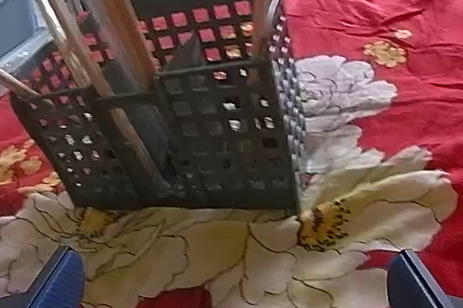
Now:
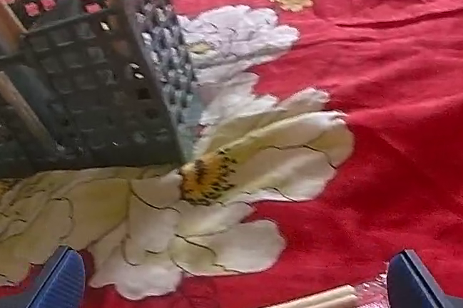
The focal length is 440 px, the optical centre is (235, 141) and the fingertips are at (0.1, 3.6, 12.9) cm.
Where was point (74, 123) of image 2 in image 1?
[194, 164]
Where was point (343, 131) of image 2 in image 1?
[448, 190]
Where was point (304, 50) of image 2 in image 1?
[403, 108]
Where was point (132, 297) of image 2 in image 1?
out of view
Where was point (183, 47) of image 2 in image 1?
[299, 98]
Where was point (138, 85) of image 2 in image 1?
[266, 135]
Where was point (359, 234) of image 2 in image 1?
[461, 284]
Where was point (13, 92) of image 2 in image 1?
[129, 127]
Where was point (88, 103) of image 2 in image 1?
[212, 146]
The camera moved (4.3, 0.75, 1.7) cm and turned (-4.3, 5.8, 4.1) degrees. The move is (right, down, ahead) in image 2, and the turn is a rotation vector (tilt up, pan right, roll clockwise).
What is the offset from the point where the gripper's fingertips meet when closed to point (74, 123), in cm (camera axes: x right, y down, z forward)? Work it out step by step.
Same point in image 1: (194, 164)
Lens distortion: too large to triangulate
Depth by eye ~ 24.6 cm
Right of the camera ~ -9.5 cm
Down from the camera ~ -1.0 cm
Offset = (right, down, depth) - fingertips = (-9.5, -1.0, 24.6) - (0.1, 3.6, 12.9) = (-9.6, -4.6, 11.7) cm
Between the fingers? no
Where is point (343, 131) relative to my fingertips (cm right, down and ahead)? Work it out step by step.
Same point in image 1: (448, 190)
Lens distortion: too large to triangulate
Depth by eye ~ 22.5 cm
Right of the camera = (x - centre x) * depth / focal length = (343 - 235) * 22.5 / 440 = 5.5 cm
Down from the camera = (y - centre y) * depth / focal length = (131 - 141) * 22.5 / 440 = -0.5 cm
Offset = (right, down, depth) - fingertips = (5.5, -0.5, 22.5) - (0.1, 3.6, 12.9) = (5.4, -4.1, 9.6) cm
Between the fingers? no
